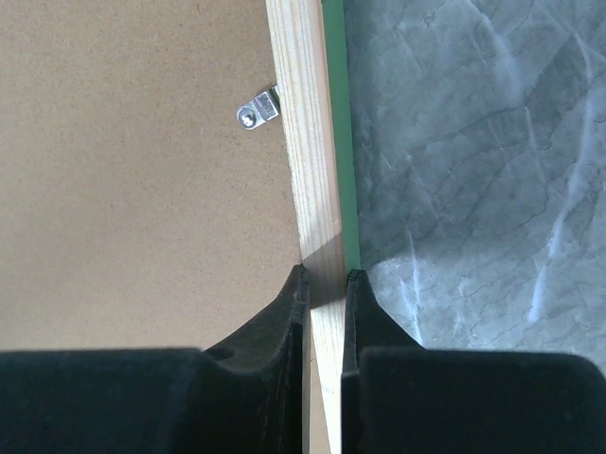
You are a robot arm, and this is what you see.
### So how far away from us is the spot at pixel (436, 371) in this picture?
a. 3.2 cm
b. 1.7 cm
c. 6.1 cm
a

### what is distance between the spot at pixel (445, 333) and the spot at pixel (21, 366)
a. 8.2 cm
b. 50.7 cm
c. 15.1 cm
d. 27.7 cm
c

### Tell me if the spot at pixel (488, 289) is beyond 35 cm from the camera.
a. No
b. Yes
a

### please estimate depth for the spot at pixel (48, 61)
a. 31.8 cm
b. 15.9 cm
b

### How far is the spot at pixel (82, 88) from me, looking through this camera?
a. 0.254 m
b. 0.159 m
b

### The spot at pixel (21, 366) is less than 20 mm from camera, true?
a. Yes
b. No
b

